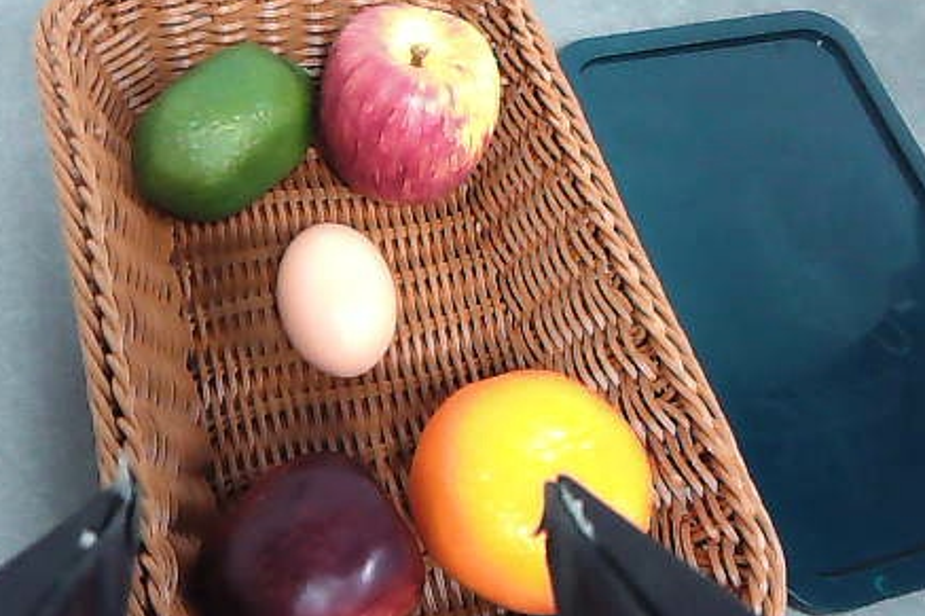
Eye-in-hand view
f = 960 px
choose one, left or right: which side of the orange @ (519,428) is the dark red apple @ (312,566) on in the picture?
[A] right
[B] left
[B] left
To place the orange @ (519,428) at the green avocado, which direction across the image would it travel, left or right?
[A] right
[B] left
[B] left
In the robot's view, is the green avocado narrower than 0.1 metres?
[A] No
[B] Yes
[B] Yes
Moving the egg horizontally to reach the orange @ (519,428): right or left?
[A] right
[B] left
[A] right
